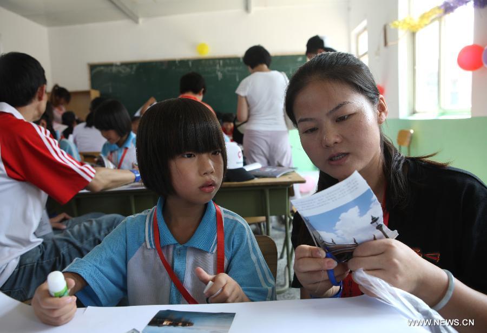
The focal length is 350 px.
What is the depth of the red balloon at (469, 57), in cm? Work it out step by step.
Edges: (471, 44), (470, 71)
Actual size ≈ 21.1 cm
Size in pixels = √((471 - 470)² + (71 - 44)²) = 27 px
Distance = focal length · actual size / size in pixels = 350 · 21.1 / 27 = 273.5 cm
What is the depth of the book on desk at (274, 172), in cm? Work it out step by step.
Edges: (250, 170), (293, 171)
Actual size ≈ 28.3 cm
Size in pixels = √((293 - 250)² + (171 - 170)²) = 43 px
Distance = focal length · actual size / size in pixels = 350 · 28.3 / 43 = 230.3 cm
